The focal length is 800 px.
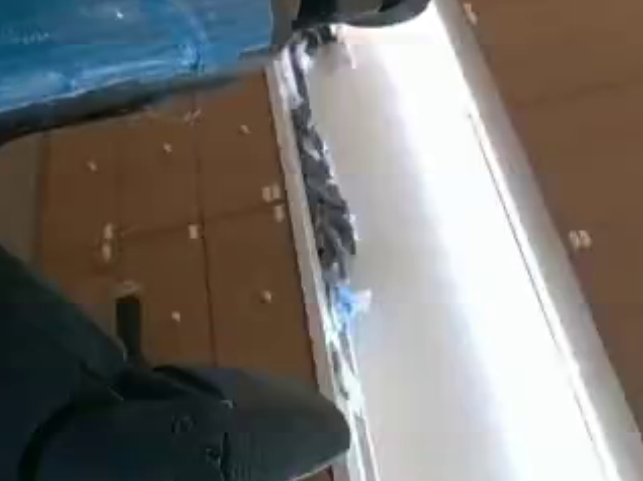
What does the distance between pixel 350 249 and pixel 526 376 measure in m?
0.659

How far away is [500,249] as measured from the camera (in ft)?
7.489

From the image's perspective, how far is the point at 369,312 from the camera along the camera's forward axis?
2266mm

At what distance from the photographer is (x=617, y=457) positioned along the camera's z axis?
5.741 ft

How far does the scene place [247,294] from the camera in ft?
6.933

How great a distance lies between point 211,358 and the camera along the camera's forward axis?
6.540 feet

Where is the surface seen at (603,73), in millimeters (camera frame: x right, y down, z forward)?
(819, -484, 2322)

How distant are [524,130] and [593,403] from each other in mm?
811

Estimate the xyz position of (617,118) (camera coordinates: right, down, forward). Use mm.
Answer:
(817, -337, 2207)

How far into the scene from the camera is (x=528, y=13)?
100.85 inches

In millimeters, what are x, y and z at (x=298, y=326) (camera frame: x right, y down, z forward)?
(-60, 219, 2029)

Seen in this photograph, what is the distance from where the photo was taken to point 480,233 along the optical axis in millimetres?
2342

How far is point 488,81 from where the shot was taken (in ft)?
7.998

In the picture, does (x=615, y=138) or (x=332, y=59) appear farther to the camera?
(x=332, y=59)

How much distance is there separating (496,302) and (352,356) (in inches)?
16.55

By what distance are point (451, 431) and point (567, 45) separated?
4.030 ft

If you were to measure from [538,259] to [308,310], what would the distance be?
2.026ft

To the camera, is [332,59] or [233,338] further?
[332,59]

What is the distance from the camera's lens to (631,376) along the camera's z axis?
1.747 meters

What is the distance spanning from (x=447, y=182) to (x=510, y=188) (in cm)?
28.0
